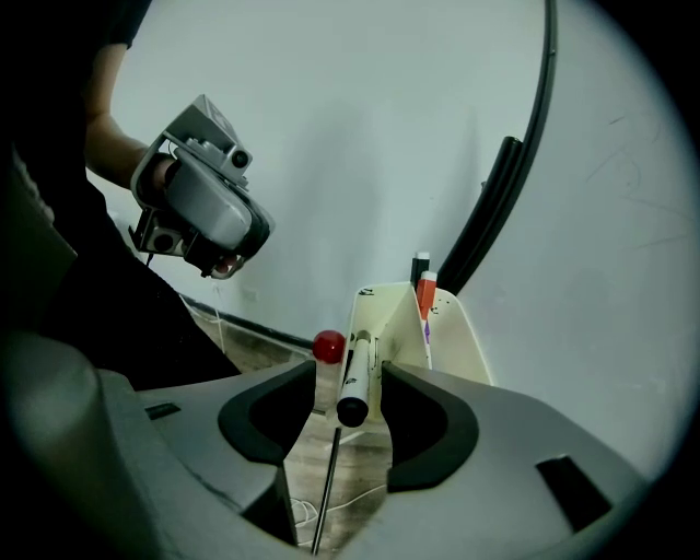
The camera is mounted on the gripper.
(1) Which one is more distant from the lens: the spot at pixel (392, 232) or the spot at pixel (369, 144)? Reply in plain English.
Solution: For the spot at pixel (392, 232) versus the spot at pixel (369, 144), the deeper object is the spot at pixel (392, 232).
(2) Which is farther away in this picture, the spot at pixel (442, 225) or the spot at pixel (382, 141)? Reply in plain English.
Solution: Of the spot at pixel (442, 225) and the spot at pixel (382, 141), the camera is farther from the spot at pixel (442, 225).
(3) What depth would a depth sensor at the camera report for the spot at pixel (370, 186)? Reply in plain English.
Solution: The camera's distance to the spot at pixel (370, 186) comes out to 473 mm.
(4) Which is at less depth: the spot at pixel (463, 189) or the spot at pixel (337, 283)? Reply in plain English.
Solution: For the spot at pixel (463, 189) versus the spot at pixel (337, 283), closer to the camera is the spot at pixel (463, 189).
(5) I'm wondering how far the spot at pixel (463, 189) is from the spot at pixel (370, 186). Reply in plain English.
Solution: Going straight from the spot at pixel (370, 186) to the spot at pixel (463, 189) covers 303 mm.
(6) how far apart the spot at pixel (382, 141) and the spot at pixel (337, 283)
Reply in plain English.
Solution: The 3D distance between the spot at pixel (382, 141) and the spot at pixel (337, 283) comes to 528 mm.
(7) I want to know how far the spot at pixel (392, 232) is from the spot at pixel (369, 144). Reply in plain English.
Solution: The distance separating the spot at pixel (392, 232) and the spot at pixel (369, 144) is roughly 286 mm.
